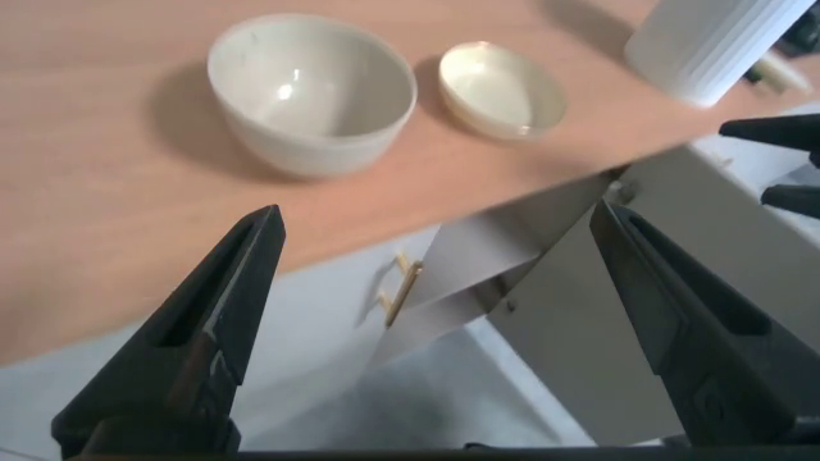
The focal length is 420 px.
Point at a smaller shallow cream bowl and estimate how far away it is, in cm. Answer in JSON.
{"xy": [502, 95], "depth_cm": 47.0}
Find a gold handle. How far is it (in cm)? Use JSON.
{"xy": [411, 269], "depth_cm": 45.7}
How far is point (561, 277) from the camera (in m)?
0.830
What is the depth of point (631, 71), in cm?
61.2
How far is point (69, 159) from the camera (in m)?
0.288
